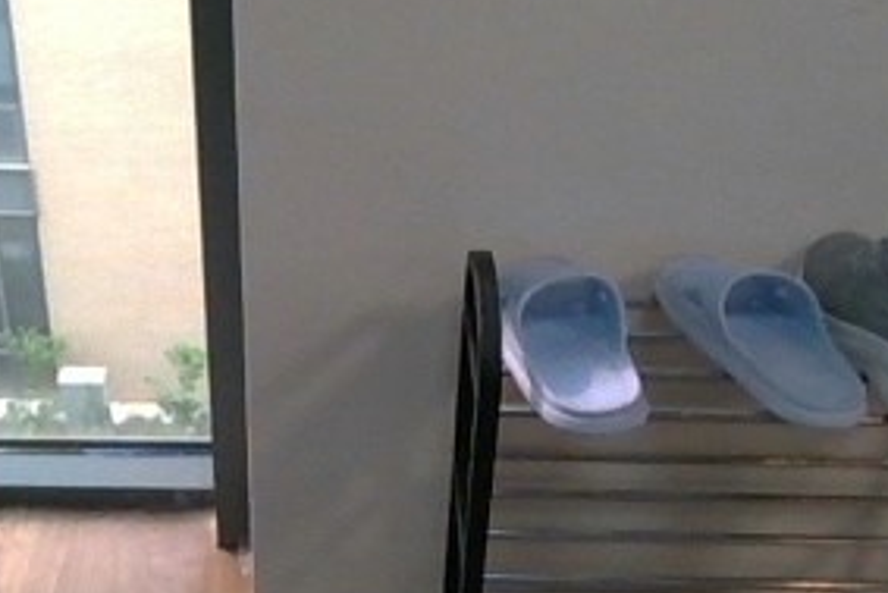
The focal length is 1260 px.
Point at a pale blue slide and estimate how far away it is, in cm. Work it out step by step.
Position in the image: (751, 321)
Opposite edges: (732, 375), (809, 292)
Span in pixels = sqrt((809 - 732)^2 + (375 - 292)^2) = 113 px
True span ≈ 8.2 cm
Depth = focal length * true span / span in pixels = 1260 * 8.2 / 113 = 91.4 cm
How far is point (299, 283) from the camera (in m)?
1.007
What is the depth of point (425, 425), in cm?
106.3
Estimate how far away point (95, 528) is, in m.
1.506
